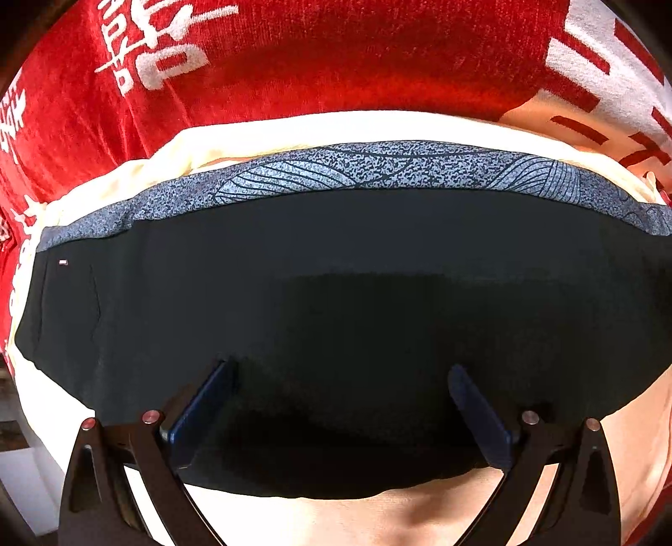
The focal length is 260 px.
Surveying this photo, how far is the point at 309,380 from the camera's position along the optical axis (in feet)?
0.563

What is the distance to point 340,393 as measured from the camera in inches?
6.56

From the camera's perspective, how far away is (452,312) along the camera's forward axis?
0.177m

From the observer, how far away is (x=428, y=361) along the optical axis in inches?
6.57

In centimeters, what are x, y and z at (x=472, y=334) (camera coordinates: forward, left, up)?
(17.0, -10.0, -3.7)

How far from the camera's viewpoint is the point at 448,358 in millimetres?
166

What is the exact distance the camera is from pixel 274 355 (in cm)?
18.1

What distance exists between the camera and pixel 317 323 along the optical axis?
0.617 ft

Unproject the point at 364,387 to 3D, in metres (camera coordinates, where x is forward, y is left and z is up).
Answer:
(0.167, -0.019, -0.070)

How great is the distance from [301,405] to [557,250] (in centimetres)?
24.0

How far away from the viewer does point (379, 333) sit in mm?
180

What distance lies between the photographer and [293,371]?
175 millimetres

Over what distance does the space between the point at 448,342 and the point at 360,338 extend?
0.064 m

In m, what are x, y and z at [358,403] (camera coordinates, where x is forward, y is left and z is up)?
(0.163, -0.014, -0.081)

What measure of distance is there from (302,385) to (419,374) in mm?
82
